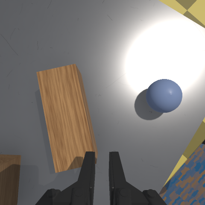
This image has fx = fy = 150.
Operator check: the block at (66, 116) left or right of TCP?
Hmm, left.
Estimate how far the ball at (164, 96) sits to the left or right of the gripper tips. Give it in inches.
Approximately 2.6in right.
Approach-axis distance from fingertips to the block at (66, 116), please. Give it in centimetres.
3.7cm in the pointing direction.
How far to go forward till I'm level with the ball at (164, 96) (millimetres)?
47mm from the fingertips.
